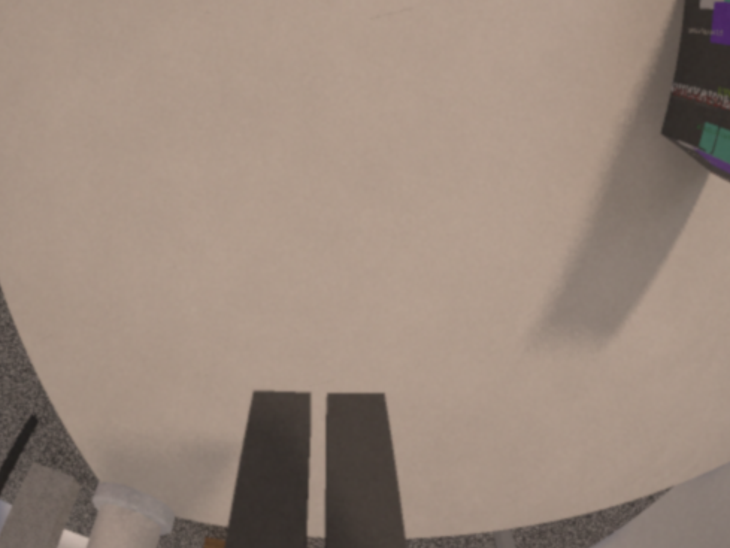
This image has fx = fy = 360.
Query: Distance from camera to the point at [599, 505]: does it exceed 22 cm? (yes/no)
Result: Yes
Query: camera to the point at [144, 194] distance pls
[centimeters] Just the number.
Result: 12.5
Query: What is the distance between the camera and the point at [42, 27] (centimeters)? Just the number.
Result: 8.0
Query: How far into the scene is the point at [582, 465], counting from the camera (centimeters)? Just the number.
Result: 27.5
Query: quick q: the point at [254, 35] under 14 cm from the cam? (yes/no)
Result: Yes
